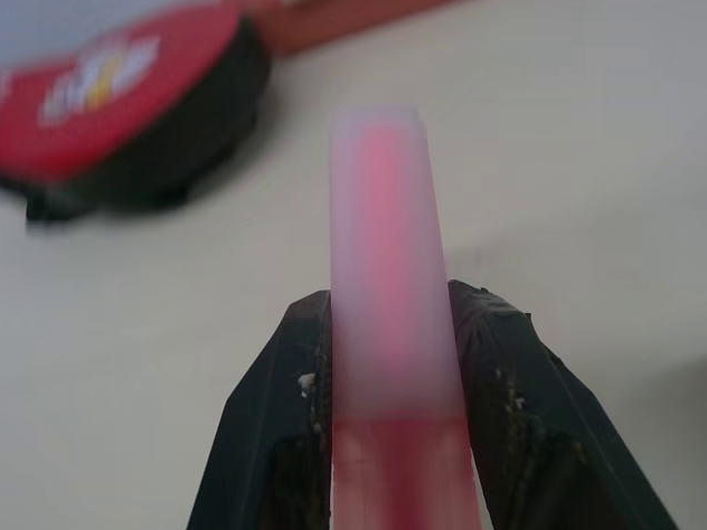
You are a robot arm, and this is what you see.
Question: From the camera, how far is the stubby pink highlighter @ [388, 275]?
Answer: I'd say 8.8 centimeters.

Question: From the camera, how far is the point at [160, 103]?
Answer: I'd say 26.6 centimeters.

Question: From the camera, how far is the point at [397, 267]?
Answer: I'd say 8.8 centimeters.

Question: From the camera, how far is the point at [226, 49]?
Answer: I'd say 28.0 centimeters.

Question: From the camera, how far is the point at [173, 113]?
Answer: I'd say 26.8 centimeters.

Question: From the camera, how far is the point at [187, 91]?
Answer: I'd say 26.8 centimeters.

